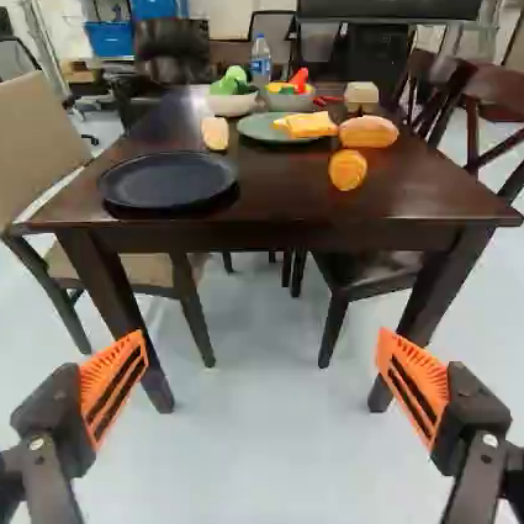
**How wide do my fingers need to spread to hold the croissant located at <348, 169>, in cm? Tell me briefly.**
The croissant located at <348, 169> is approximately 6.7 centimetres in width.

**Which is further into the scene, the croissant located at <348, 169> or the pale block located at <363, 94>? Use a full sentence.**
Seen from the camera, of the croissant located at <348, 169> and the pale block located at <363, 94> the further one is the pale block.

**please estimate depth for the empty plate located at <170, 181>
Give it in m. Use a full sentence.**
From the lens, the empty plate located at <170, 181> is about 0.544 metres away.

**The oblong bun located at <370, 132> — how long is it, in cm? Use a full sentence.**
The estimated length of the oblong bun located at <370, 132> is 13.3 centimetres.

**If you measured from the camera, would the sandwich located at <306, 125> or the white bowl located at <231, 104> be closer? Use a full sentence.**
Depth-wise, of the sandwich located at <306, 125> and the white bowl located at <231, 104>, the nearer is the sandwich.

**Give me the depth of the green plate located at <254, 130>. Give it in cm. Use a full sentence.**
Measured from the camera, the green plate located at <254, 130> is 76.5 centimetres away.

